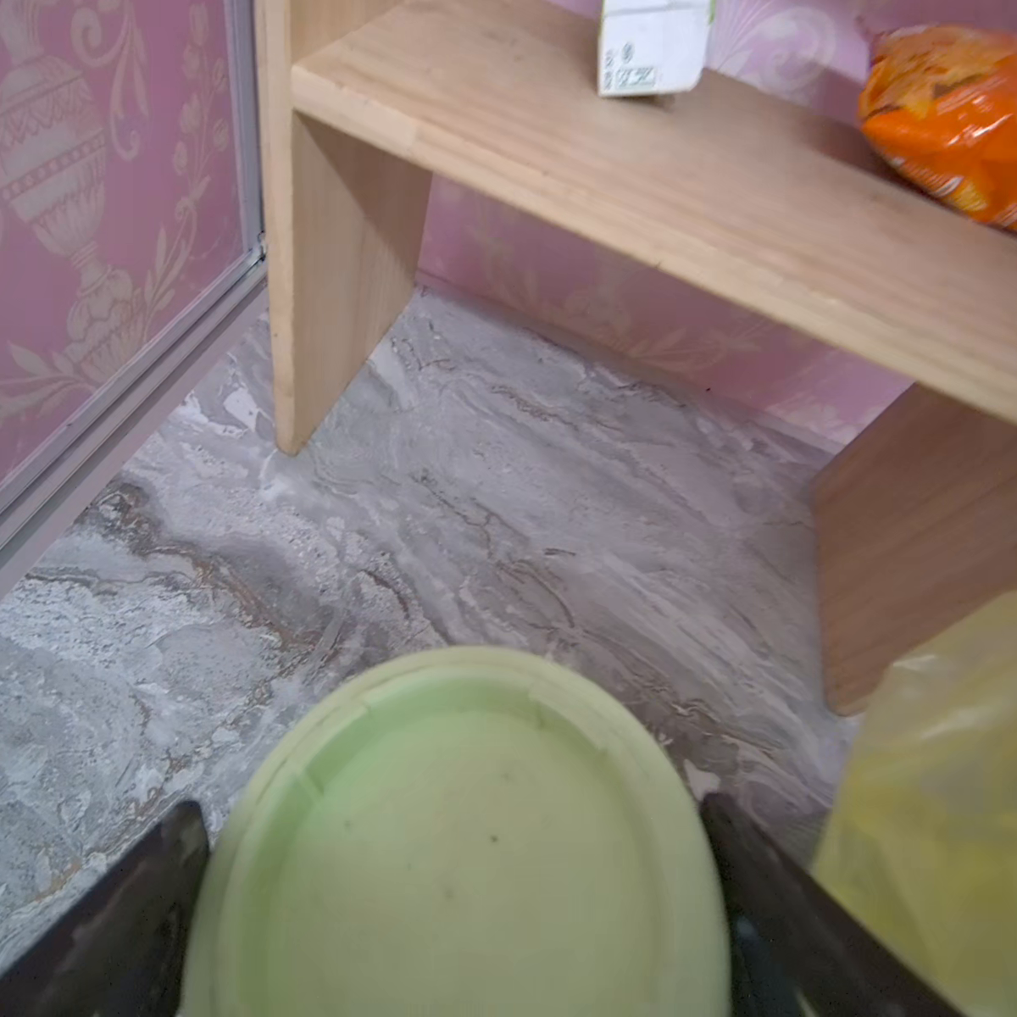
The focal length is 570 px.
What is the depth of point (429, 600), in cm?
34.3
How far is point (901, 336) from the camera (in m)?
0.200
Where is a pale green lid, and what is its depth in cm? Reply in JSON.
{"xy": [462, 856], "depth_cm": 9.0}
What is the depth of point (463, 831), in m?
0.092
